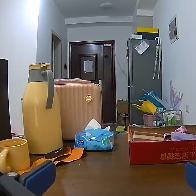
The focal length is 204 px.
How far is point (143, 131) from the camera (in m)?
0.776
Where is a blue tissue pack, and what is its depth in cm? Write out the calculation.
Pixel: (95, 140)
Edges: (74, 139), (113, 139)
Apparent size = 113 - 74 = 39 px
Real size ≈ 13.4 cm
Distance = focal length · real size / apparent size = 204 · 13.4 / 39 = 70.1 cm
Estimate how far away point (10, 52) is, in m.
2.711
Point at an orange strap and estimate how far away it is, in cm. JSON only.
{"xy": [65, 158], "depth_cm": 61.4}
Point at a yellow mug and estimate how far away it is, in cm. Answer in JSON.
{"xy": [13, 156], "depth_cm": 47.9}
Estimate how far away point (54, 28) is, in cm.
363.4
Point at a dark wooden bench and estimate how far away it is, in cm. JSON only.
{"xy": [122, 183], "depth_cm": 45.0}
